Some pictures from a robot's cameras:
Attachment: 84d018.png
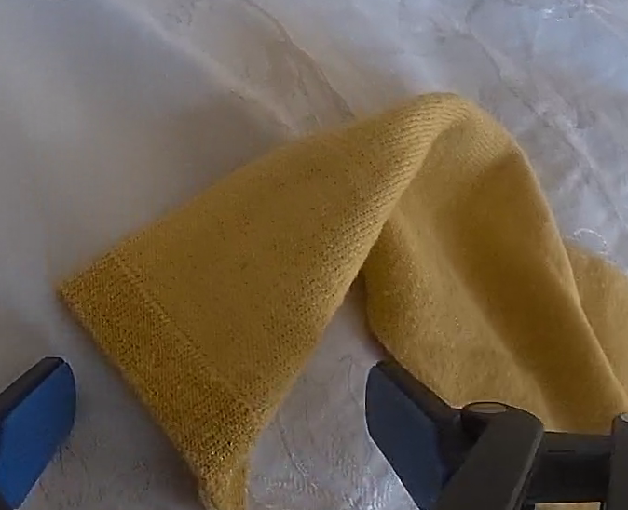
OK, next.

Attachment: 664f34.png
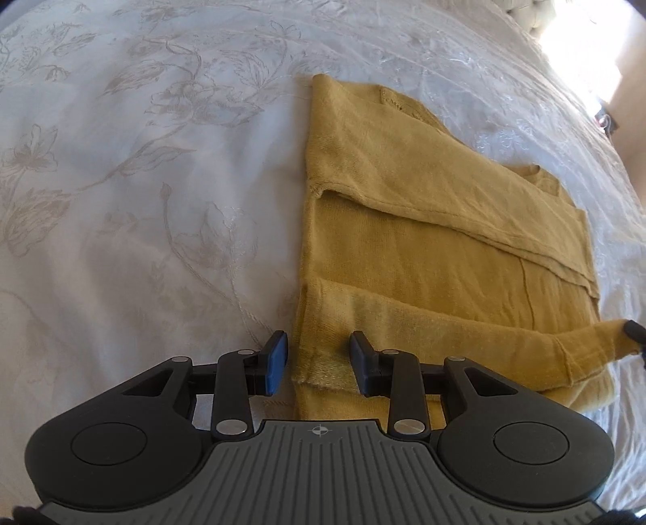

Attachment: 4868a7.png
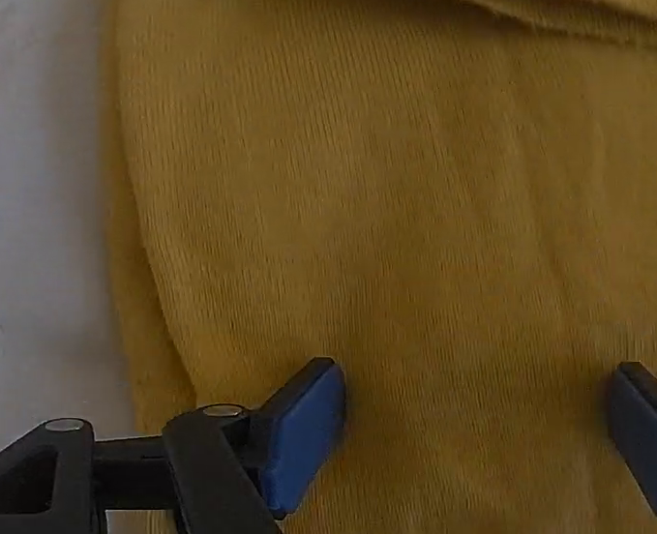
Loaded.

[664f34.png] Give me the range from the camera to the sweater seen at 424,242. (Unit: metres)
Its depth is about 0.210 m.
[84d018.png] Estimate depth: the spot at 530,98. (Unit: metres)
It's about 0.284 m away.
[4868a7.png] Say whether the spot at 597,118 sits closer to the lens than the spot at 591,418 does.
Nope.
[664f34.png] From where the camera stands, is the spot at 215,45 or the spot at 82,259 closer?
The spot at 82,259, I think.
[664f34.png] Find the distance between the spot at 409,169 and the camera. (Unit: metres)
Depth: 0.236 m.
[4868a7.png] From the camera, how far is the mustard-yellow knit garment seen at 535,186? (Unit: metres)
That's 0.170 m.
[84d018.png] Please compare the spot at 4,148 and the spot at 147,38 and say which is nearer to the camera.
Closer: the spot at 4,148
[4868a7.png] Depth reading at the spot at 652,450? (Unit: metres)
0.106 m or so.
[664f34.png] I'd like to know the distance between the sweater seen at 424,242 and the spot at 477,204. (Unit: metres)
Around 0.088 m.
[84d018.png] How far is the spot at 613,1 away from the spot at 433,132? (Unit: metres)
Close to 0.282 m.
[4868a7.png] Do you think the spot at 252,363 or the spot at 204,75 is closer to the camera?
Looks like the spot at 252,363.
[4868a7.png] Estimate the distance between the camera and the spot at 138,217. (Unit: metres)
The camera is 0.164 m from the spot at 138,217.
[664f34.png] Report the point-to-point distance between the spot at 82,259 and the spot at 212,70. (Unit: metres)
It's about 0.200 m.
